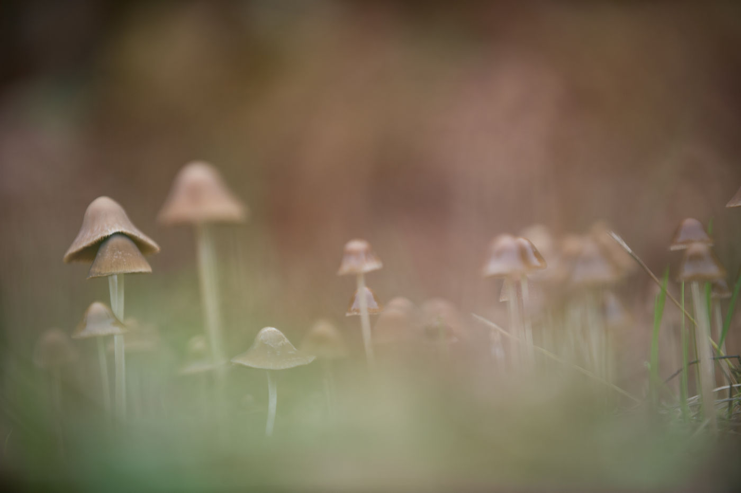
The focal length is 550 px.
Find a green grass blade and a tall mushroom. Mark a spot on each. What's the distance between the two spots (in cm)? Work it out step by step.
Green grass blade: at (655, 335), depth ≈ 17.0 cm
Tall mushroom: at (113, 263), depth ≈ 16.5 cm
Difference in the image plane ≈ 16.8 cm
Depth difference = 17.0 - 16.5 = 0.5 cm
Distance = √(difference in the image plane² + depth difference²) = √(16.8² + 0.5²) = 16.8 cm
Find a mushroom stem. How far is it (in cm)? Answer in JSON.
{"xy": [704, 357], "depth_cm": 17.4}
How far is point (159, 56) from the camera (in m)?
0.24
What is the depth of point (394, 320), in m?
0.24
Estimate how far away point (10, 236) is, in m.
0.20
